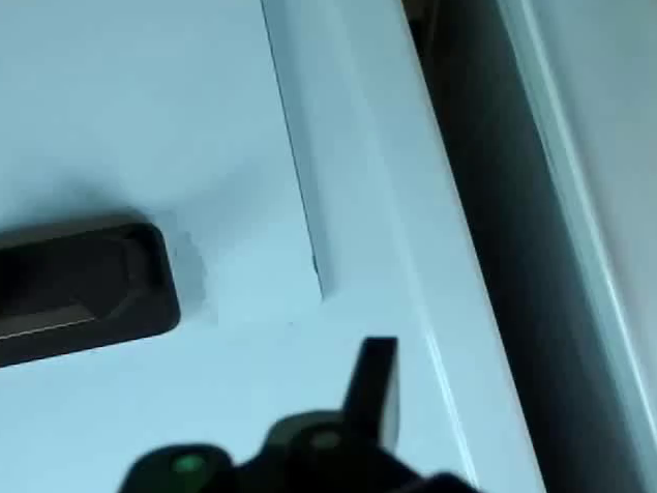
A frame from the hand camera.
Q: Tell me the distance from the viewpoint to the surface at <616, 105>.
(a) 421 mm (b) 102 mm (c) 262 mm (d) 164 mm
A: (a)
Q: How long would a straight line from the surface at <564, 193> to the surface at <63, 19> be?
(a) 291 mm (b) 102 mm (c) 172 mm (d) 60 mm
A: (a)
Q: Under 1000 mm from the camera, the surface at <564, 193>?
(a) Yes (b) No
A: (a)
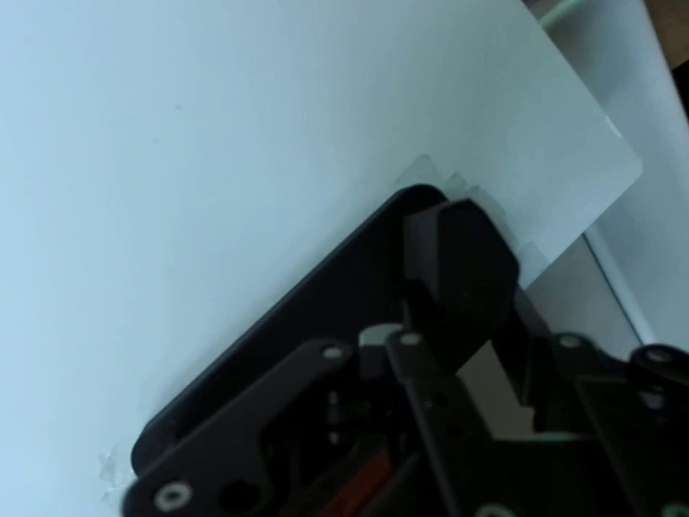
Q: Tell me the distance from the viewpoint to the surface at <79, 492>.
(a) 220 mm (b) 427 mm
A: (a)
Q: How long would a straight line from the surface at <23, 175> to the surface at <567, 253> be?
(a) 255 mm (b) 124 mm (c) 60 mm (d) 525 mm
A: (a)
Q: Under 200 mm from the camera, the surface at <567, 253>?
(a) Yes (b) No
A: (b)
